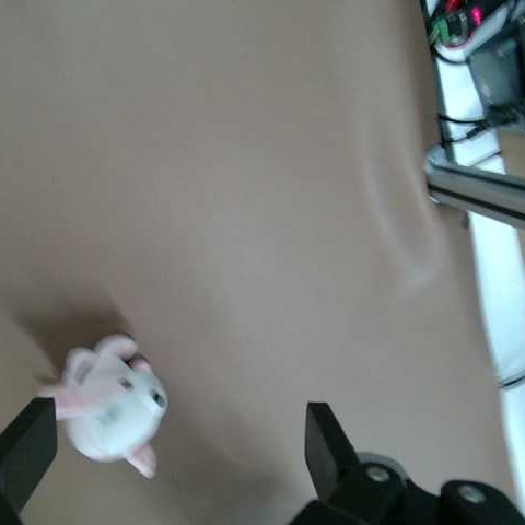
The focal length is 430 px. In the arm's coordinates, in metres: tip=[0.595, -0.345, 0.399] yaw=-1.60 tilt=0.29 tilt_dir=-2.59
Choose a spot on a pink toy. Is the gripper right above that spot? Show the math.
Pink toy: pixel (111, 399)
Spot straight below the gripper: (148, 219)
Offset right in the picture: about -0.059 m
Offset up in the picture: about -0.183 m
Picture right, in the arm's axes = (cos(yaw), sin(yaw)) = (cos(-1.60), sin(-1.60)) = (-0.029, -1.000)
Picture up, in the arm's axes = (-sin(yaw), cos(yaw)) = (1.000, -0.029)
Move = offset right * picture right + offset up * picture up = -0.059 * (-0.029, -1.000) + (-0.183) * (1.000, -0.029) = (-0.181, 0.064) m
Target = tip + move = (0.595, -0.345) + (-0.181, 0.064) = (0.414, -0.281) m
Distance to move = sqrt((-0.181)^2 + 0.064^2) = 0.192 m
Lined up (within 0.02 m)? 0.192 >= 0.02, so no
